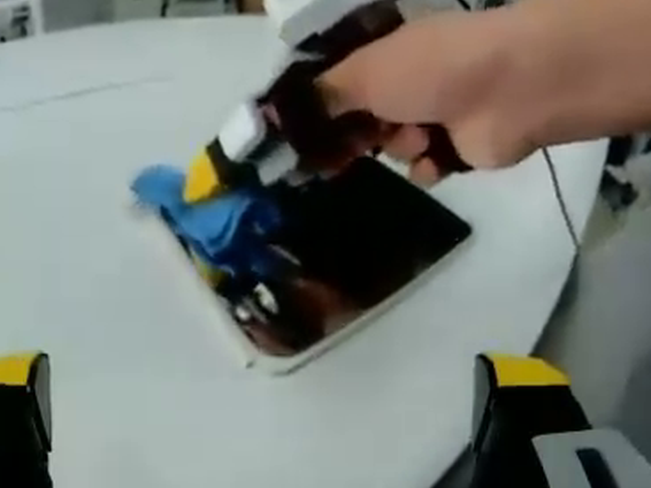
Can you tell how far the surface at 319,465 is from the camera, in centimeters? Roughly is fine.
Approx. 16 cm.
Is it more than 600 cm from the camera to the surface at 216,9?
No.
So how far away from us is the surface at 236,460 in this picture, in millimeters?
Approx. 154 mm.
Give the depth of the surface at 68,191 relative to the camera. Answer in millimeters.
Approx. 262 mm.
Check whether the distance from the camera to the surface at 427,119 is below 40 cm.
Yes.
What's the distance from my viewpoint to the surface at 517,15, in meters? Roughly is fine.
Approx. 0.11 m.
